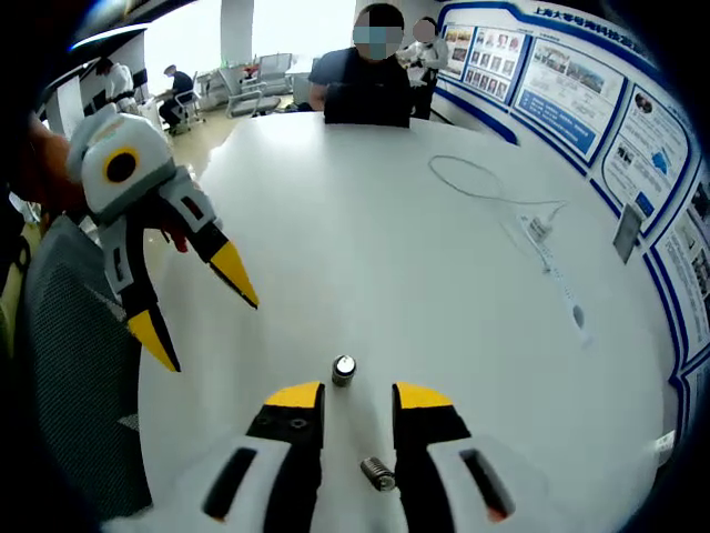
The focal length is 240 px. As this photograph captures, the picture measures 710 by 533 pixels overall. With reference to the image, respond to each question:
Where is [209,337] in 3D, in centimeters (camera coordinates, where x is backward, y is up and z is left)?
(-18.5, -6.0, 14.4)

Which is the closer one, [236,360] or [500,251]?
[236,360]

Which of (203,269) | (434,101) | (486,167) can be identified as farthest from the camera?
(434,101)

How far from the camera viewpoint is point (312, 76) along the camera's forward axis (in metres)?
0.701

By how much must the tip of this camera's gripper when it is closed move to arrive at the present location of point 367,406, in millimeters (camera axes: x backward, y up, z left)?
(-46, -48, -3)

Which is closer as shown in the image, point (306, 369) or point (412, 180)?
point (306, 369)

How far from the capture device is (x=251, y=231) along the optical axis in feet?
0.868

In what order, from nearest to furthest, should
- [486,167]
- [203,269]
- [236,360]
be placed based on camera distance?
[236,360] → [203,269] → [486,167]

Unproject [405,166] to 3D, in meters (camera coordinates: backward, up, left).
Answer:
(-0.397, 0.201, -0.086)

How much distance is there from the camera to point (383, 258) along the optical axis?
263 millimetres

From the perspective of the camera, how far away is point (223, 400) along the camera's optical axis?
156 mm

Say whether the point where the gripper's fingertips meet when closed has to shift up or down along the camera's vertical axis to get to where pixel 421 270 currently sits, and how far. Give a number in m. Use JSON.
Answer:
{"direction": "up", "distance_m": 0.066}

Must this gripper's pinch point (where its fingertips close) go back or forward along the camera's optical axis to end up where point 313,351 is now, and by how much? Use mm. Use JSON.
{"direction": "forward", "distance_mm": 69}

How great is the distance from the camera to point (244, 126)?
1.568 ft

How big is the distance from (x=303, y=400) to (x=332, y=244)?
193mm

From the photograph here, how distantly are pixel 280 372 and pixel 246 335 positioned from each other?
0.047 meters

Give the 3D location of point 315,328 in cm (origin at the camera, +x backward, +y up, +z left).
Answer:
(-20.7, -4.9, 4.0)

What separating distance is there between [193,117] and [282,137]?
4026 mm

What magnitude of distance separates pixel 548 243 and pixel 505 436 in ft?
1.169

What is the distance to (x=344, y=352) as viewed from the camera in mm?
197

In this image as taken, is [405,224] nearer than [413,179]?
Yes

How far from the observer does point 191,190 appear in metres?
0.137

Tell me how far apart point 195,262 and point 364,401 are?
0.239 meters

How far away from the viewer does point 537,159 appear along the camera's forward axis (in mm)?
674

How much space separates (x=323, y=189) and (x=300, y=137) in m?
0.217

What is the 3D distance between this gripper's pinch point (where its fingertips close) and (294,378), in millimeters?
83

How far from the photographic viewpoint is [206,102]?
2.569 meters
